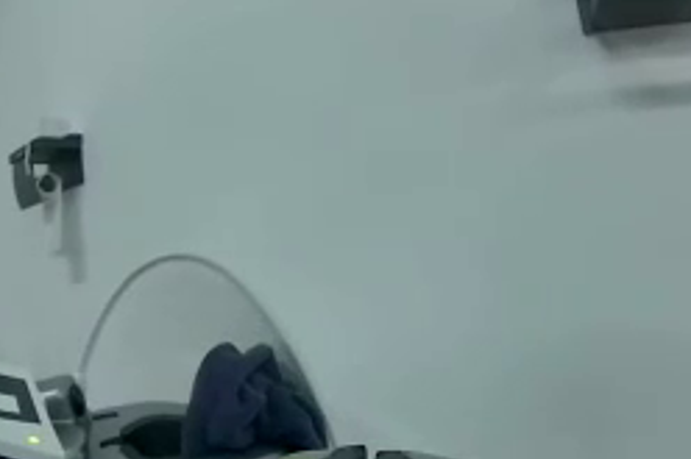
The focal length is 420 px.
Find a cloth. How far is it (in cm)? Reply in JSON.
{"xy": [241, 404], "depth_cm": 20.7}
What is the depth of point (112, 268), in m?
0.774
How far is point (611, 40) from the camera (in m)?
0.399
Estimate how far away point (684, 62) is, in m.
0.370
